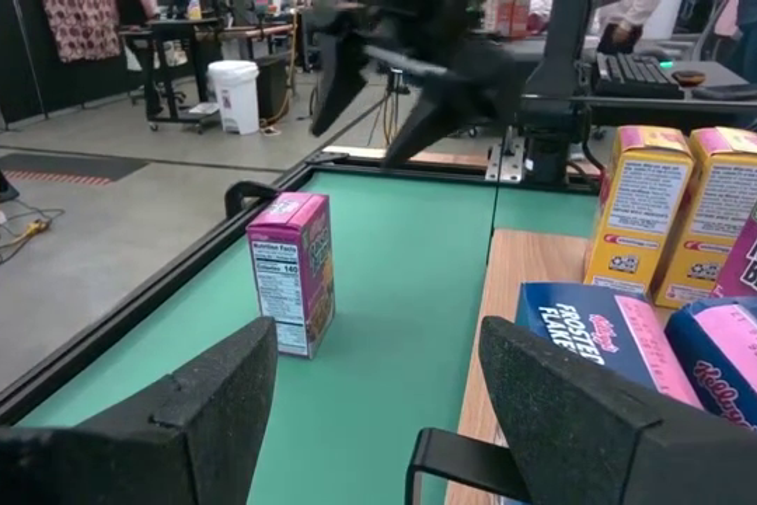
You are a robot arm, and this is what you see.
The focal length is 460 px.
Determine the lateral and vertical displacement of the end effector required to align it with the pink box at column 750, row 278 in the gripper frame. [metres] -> Right by 0.225 metres, down by 0.044 metres.
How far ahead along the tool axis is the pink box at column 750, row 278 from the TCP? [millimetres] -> Roughly 142 millimetres.
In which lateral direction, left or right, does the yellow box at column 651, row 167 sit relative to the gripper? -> Right.
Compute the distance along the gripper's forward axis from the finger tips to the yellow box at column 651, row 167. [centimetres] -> Roughly 20.7 centimetres.
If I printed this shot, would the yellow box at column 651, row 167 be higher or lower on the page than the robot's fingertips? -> Higher.
